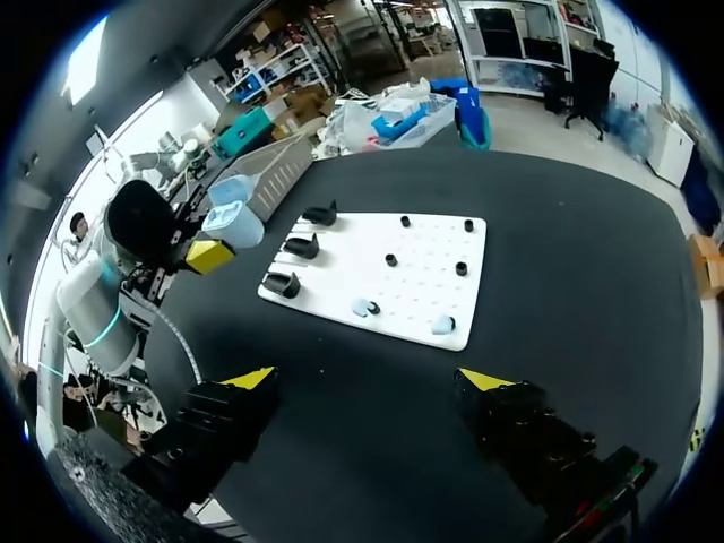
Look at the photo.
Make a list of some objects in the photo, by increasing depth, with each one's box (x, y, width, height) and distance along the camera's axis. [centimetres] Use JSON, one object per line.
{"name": "light blue plastic part", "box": [432, 316, 23, 19], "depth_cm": 18.5}
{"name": "light blue plastic part", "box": [352, 299, 18, 19], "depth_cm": 22.3}
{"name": "white pegboard", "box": [258, 214, 228, 137], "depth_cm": 25.3}
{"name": "black plastic hook", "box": [262, 273, 39, 26], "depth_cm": 27.0}
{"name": "black plastic hook", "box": [283, 234, 36, 26], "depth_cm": 30.8}
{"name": "black plastic hook", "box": [302, 200, 35, 26], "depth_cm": 33.8}
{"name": "white plastic basket", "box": [223, 135, 90, 87], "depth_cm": 43.9}
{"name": "white plastic basket", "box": [369, 94, 87, 56], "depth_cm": 63.6}
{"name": "cardboard box", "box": [286, 85, 42, 39], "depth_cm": 220.0}
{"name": "cardboard box", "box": [273, 109, 29, 31], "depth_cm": 220.4}

